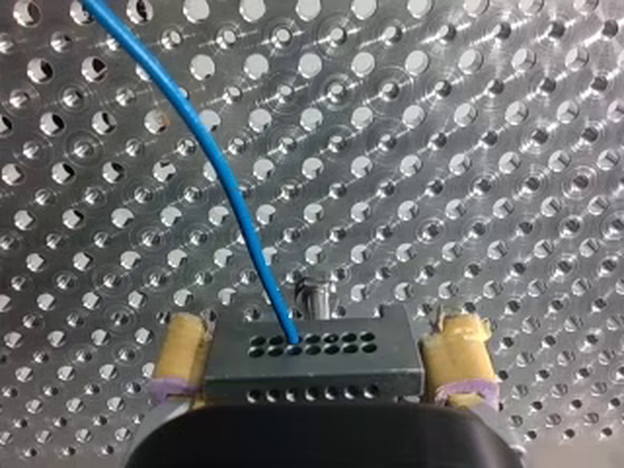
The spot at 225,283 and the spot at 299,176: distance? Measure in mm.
60

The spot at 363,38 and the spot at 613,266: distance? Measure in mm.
150

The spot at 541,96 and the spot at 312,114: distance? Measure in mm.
88

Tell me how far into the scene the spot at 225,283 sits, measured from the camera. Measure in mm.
261

